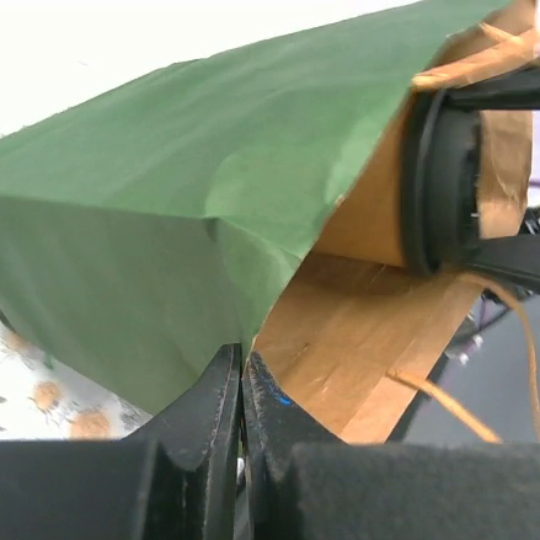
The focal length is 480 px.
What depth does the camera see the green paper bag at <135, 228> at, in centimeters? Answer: 15.0 cm.
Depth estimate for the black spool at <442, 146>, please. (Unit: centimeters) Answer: 19.1 cm.
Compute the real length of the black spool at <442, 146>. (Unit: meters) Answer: 0.075 m.
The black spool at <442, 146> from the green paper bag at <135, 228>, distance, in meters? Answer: 0.126 m.
